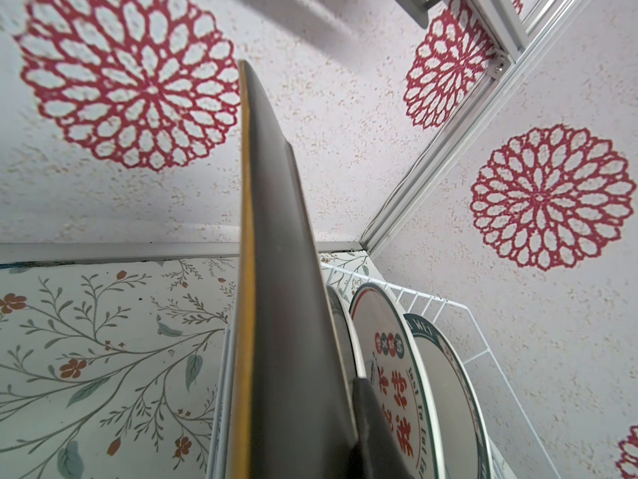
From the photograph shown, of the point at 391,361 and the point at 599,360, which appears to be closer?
the point at 391,361

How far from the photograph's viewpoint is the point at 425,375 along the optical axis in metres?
0.17

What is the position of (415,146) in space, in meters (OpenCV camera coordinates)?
(0.181, -0.162, 0.524)

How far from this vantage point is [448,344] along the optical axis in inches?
9.08

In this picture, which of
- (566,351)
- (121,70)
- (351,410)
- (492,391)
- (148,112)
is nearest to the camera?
(351,410)

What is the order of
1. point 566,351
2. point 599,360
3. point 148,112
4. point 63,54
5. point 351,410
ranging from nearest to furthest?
point 351,410 → point 63,54 → point 148,112 → point 599,360 → point 566,351

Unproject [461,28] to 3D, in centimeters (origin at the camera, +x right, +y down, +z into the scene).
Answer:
(19.8, -27.2, 37.8)

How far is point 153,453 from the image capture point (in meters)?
0.24

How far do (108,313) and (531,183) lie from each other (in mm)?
582

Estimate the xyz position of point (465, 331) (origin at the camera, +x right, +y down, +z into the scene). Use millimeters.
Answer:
(272, 158, 521)

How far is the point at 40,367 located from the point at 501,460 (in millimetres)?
548

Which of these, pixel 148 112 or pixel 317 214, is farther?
pixel 317 214

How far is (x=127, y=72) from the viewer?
25.8 cm

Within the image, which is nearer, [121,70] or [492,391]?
[121,70]

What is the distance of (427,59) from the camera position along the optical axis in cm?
39.0

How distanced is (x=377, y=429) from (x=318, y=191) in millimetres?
434

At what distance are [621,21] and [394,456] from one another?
58.9cm

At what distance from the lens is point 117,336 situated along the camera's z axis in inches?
10.98

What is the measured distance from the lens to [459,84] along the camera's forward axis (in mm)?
457

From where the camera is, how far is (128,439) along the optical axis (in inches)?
9.27

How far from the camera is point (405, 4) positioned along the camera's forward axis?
0.21m

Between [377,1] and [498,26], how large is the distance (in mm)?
191

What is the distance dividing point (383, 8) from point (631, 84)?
1.146 feet
